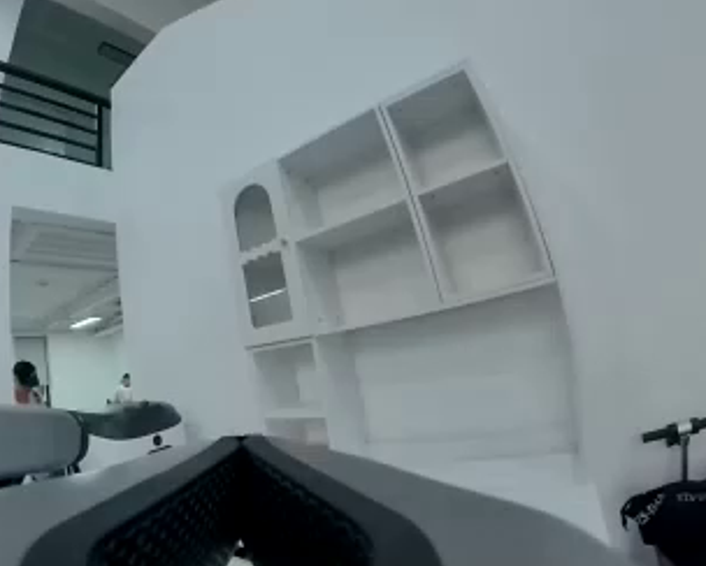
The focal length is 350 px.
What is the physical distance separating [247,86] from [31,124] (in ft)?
6.009

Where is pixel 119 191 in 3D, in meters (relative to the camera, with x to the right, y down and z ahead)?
(-1.610, -0.661, 2.061)

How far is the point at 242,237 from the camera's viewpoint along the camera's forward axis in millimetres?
1221

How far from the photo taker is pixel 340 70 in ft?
4.377

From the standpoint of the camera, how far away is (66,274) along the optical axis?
3121mm

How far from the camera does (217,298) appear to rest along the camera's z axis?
62.38 inches

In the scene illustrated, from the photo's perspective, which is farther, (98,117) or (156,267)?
(98,117)

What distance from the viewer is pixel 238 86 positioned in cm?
158.1

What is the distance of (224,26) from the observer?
166.7cm

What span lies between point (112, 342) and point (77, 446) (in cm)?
708.4

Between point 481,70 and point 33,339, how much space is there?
7.647 m

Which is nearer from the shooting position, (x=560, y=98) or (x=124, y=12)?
(x=560, y=98)

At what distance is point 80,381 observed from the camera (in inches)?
202.70

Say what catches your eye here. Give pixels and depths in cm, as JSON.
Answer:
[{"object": "hutch", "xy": [402, 242], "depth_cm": 123.0}]

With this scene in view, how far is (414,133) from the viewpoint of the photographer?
120.3 cm

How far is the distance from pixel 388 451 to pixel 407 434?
0.093m

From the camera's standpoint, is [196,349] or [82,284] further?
[82,284]

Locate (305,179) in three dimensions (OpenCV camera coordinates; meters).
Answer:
(-0.173, -0.401, 1.329)
